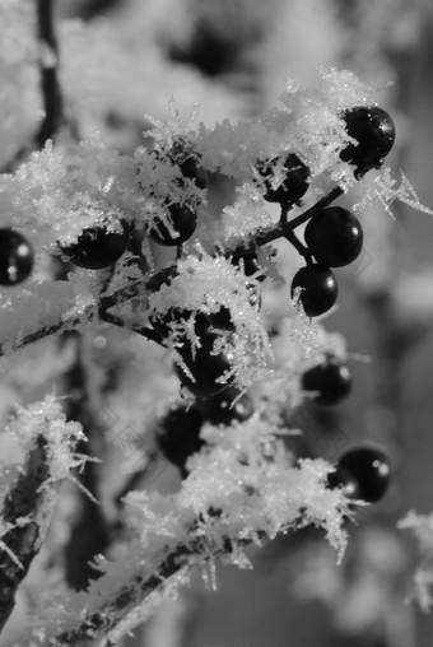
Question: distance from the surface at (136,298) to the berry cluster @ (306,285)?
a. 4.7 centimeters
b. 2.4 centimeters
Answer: b

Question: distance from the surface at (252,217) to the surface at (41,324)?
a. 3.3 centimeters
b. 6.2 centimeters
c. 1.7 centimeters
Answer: a

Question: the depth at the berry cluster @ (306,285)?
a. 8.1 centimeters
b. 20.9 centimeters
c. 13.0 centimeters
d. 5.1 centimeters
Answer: b

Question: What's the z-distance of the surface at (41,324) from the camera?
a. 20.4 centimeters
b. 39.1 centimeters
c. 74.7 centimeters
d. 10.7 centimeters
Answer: a

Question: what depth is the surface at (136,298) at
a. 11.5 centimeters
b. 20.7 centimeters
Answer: b

